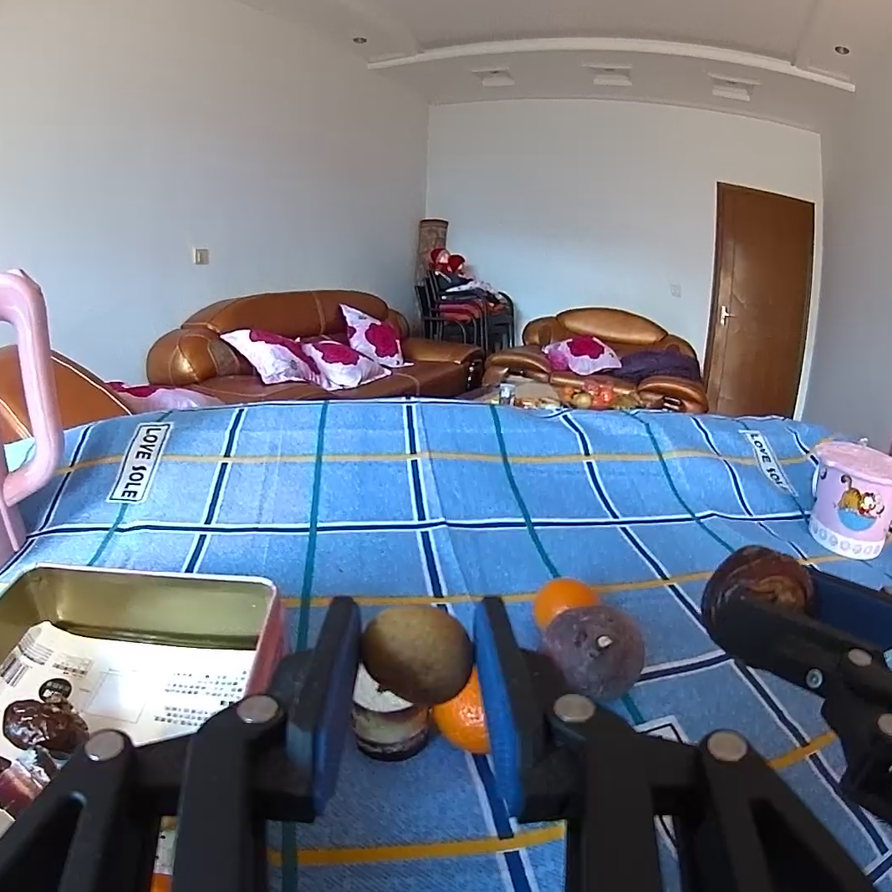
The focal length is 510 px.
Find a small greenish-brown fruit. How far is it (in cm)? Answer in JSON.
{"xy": [414, 649], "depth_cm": 11.0}
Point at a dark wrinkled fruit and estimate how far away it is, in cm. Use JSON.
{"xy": [595, 644], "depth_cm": 19.8}
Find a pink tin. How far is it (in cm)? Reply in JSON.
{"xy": [855, 512], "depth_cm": 31.9}
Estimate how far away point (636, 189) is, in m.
3.403
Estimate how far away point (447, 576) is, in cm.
31.1
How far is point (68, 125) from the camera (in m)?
1.469
